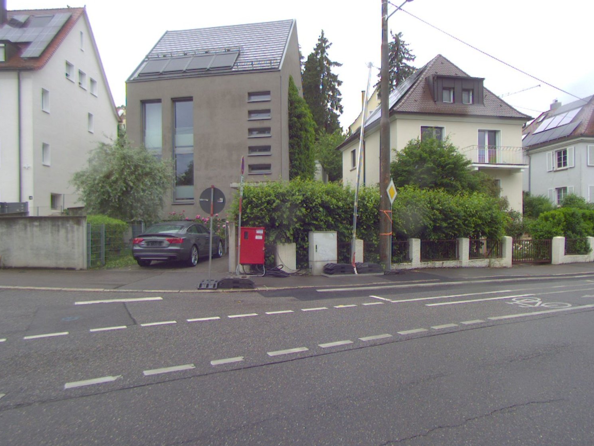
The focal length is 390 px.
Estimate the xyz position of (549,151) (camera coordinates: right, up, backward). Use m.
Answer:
(21.50, 5.89, -34.11)

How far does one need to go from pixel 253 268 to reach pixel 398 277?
3.98 metres

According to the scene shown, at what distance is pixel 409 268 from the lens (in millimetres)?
12959

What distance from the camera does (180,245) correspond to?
11.8 meters

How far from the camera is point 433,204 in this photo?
45.9 feet

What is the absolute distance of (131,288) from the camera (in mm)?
8290

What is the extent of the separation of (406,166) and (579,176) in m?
21.8

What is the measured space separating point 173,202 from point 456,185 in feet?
43.6

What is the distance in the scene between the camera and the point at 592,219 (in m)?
19.4

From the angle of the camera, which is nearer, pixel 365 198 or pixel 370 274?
pixel 370 274

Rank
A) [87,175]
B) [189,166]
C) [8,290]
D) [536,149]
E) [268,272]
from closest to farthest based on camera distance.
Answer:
1. [8,290]
2. [268,272]
3. [87,175]
4. [189,166]
5. [536,149]

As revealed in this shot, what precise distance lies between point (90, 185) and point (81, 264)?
4233mm

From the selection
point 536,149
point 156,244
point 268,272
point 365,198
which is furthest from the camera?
point 536,149

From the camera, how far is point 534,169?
3556 cm

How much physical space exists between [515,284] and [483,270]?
243 centimetres

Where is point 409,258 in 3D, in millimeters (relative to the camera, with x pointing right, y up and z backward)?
(3821, -1152, -13532)

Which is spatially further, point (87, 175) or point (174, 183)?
point (174, 183)

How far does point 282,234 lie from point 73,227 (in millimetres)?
6139

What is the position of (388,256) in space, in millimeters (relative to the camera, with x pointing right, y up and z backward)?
(3079, -1093, -13311)

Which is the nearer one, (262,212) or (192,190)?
(262,212)

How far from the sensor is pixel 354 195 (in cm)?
1168

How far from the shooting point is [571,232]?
18.5 metres

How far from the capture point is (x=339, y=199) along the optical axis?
12.2 metres
